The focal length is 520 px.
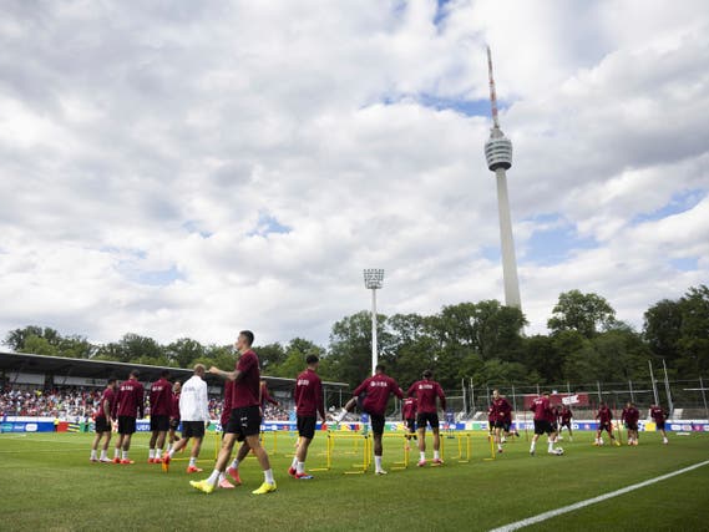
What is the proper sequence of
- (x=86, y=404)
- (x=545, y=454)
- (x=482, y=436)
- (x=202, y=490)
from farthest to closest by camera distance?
(x=86, y=404), (x=482, y=436), (x=545, y=454), (x=202, y=490)

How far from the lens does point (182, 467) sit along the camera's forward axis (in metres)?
10.6

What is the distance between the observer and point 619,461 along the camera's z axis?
12.2 meters

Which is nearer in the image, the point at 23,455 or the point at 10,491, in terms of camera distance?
the point at 10,491

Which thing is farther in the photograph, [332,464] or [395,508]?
[332,464]

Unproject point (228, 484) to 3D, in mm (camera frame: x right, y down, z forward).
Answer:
(-1895, 3284, 7716)

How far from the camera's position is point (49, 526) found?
480 centimetres

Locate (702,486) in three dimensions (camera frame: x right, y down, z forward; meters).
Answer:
(5.11, 3.25, 7.78)

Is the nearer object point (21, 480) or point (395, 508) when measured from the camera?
point (395, 508)

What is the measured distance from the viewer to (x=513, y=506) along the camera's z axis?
595cm

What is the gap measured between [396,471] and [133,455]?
27.4ft

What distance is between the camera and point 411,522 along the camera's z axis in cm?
508

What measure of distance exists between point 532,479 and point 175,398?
9432 mm

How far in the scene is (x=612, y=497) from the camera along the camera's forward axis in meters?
6.62

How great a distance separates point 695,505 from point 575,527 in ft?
7.73

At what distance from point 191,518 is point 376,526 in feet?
6.15

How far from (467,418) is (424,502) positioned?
44441 mm

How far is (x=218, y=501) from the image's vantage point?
625cm

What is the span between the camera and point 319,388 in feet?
30.9

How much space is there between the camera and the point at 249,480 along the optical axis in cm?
860

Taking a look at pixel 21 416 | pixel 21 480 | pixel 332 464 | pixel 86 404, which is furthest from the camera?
pixel 86 404

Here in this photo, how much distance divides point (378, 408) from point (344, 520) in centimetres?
551

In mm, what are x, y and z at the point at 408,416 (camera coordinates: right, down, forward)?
(2097, 5956, 20444)
